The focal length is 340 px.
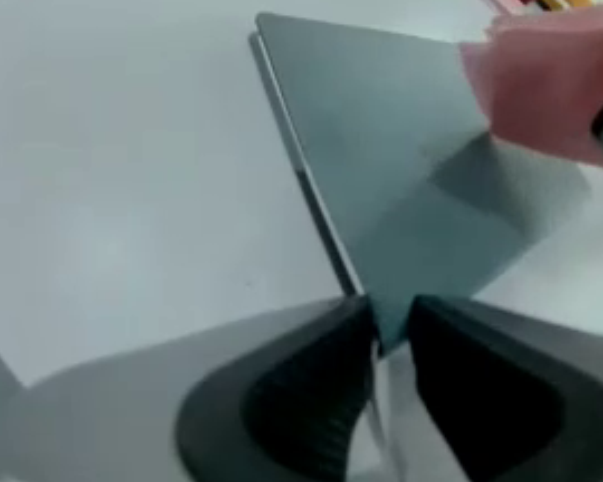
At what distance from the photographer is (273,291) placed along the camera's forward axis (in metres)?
0.117

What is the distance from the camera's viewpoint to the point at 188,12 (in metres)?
0.140

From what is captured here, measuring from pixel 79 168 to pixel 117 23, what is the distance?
2.80 inches

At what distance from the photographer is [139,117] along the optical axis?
0.118m

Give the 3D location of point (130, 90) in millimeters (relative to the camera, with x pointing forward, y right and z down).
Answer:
(119, -68, -53)

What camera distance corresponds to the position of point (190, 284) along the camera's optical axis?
4.28 inches

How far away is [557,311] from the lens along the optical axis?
0.167 m

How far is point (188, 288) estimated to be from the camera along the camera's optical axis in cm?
10.8

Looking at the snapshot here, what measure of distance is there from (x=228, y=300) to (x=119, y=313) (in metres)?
0.032

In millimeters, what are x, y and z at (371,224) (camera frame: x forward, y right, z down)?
(121, 25, -5)

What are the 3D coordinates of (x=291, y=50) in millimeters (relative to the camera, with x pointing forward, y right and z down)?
(129, -8, -79)

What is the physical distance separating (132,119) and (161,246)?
4.8cm

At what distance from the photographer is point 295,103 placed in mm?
126

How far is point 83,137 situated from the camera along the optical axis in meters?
0.109

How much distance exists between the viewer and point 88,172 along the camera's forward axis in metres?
0.107

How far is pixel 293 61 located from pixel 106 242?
0.316ft
